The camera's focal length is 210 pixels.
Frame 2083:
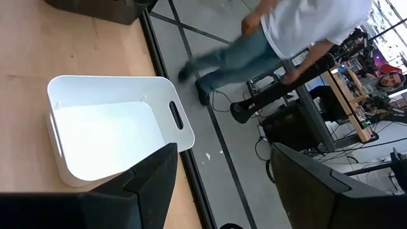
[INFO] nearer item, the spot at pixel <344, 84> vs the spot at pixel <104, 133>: The spot at pixel <104, 133>
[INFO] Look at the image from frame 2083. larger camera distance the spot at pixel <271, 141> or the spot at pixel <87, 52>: The spot at pixel <271, 141>
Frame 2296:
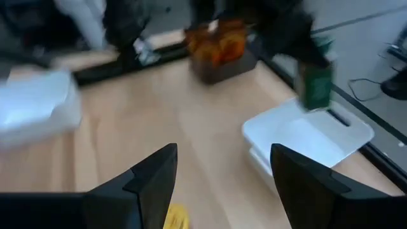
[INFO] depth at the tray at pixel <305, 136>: 0.43 m
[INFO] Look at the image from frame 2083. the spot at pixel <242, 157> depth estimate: 1.93 m
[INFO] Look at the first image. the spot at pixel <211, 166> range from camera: 1.63 m
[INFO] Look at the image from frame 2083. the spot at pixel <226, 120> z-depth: 2.01 m
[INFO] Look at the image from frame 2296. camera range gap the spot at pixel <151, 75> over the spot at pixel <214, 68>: 0.08 m
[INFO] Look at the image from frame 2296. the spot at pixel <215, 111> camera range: 0.50 m
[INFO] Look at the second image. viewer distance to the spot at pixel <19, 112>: 0.51 m
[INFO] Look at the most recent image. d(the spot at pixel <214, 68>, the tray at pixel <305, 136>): 0.27 m
